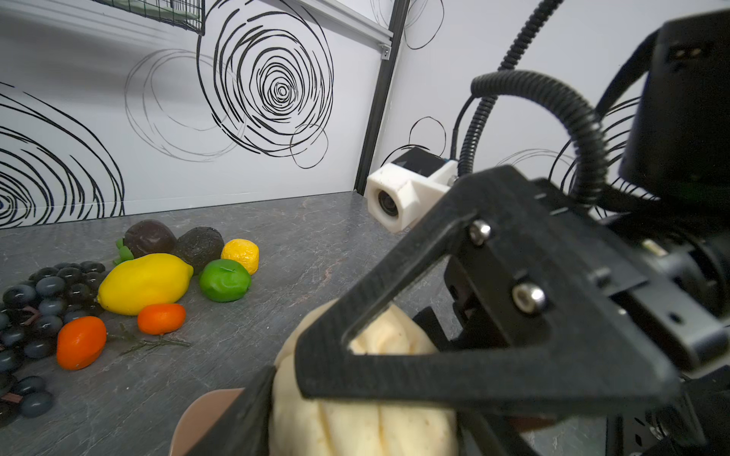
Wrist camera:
<question>What's the depth to pixel <202, 282>?</question>
<answer>33.4 centimeters</answer>
<question>depth of pixel <193, 236></question>
<answer>37.1 centimeters</answer>
<question>Based on this photo, what's the distance between pixel <383, 66> and pixel <202, 282>?</question>
<answer>72.4 centimeters</answer>
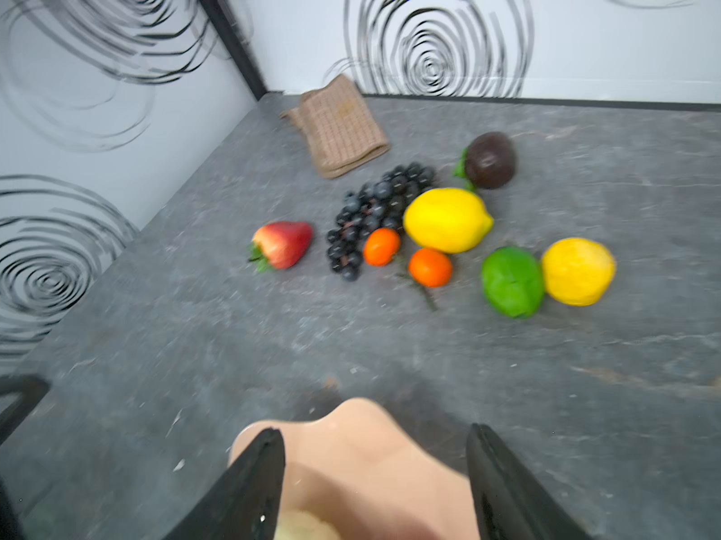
<question>What's the depth to pixel <88, 422>?</question>
<answer>38.3 centimeters</answer>
<question>depth of pixel <598, 495></question>
<answer>20.6 centimeters</answer>
<question>Based on this photo, what's the distance between pixel <40, 296> and pixel <117, 281>?</question>
<answer>14.9 centimeters</answer>
